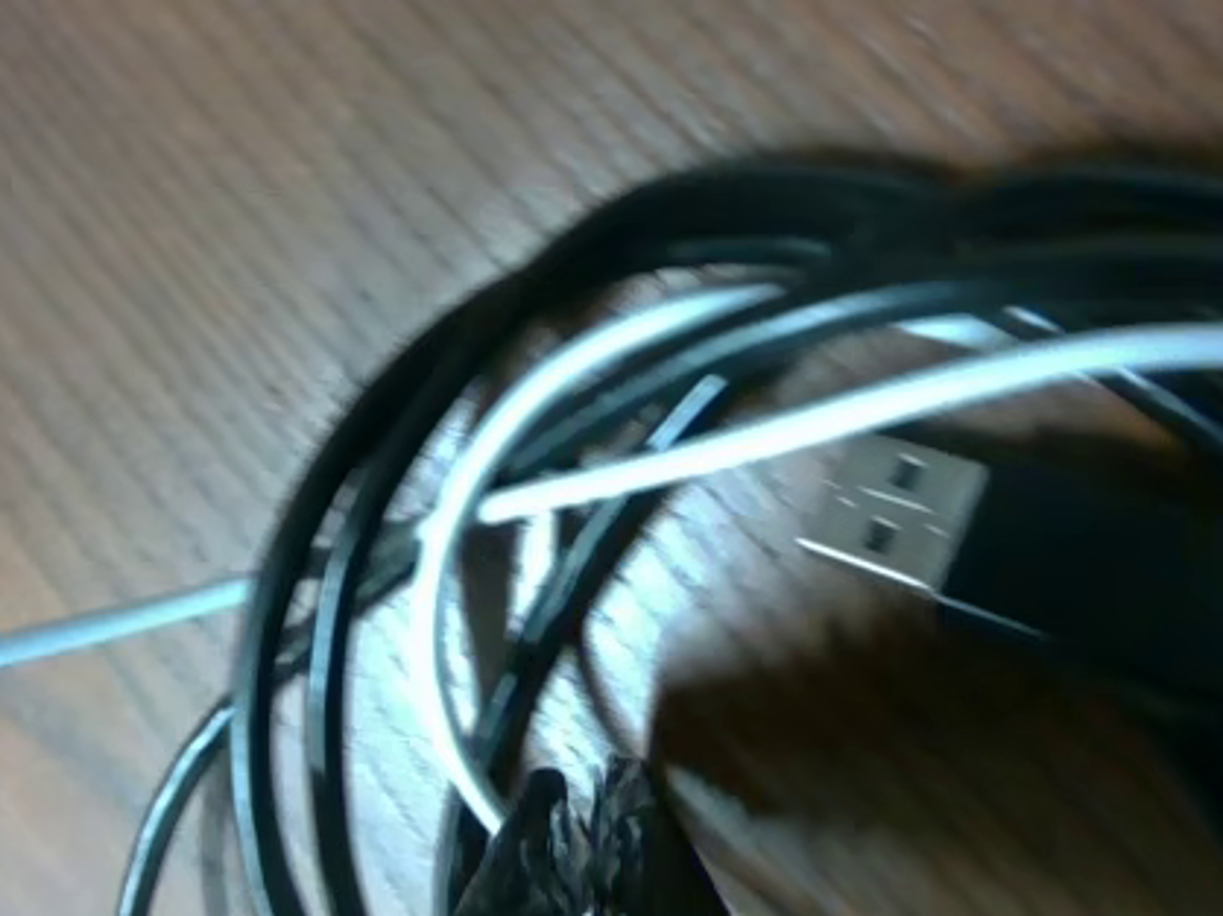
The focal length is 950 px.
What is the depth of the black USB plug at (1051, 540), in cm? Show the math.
Actual span ≈ 1.4 cm
Edges: (1026, 639), (1068, 474)
Span in pixels = √((1068 − 1026)² + (639 − 474)²) = 170 px
Distance = focal length × actual span / span in pixels = 950 × 1.4 / 170 = 7.8 cm
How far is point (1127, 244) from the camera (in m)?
0.068
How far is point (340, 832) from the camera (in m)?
0.123
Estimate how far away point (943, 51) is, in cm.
7.8
